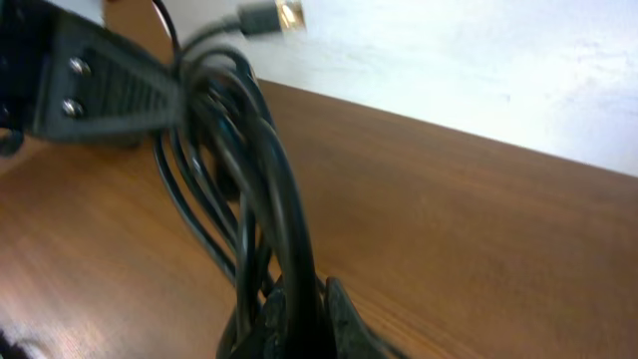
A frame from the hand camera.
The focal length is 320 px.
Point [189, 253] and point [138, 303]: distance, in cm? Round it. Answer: 10 centimeters.
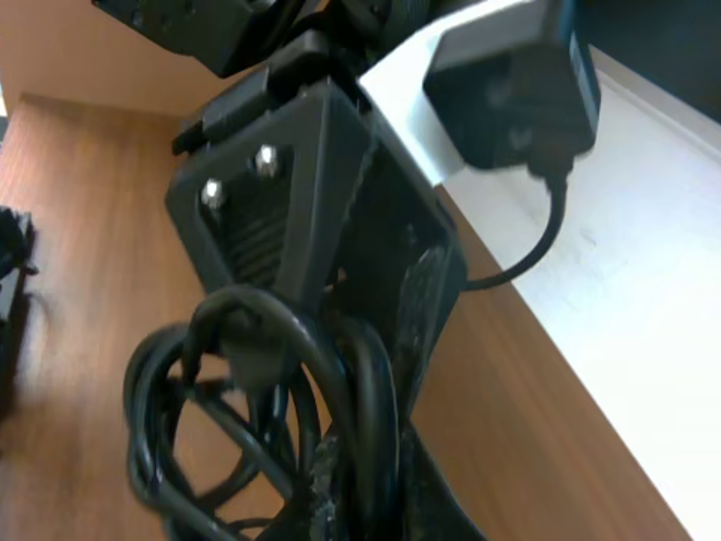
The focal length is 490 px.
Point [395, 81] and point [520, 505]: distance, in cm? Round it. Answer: 54 centimeters.
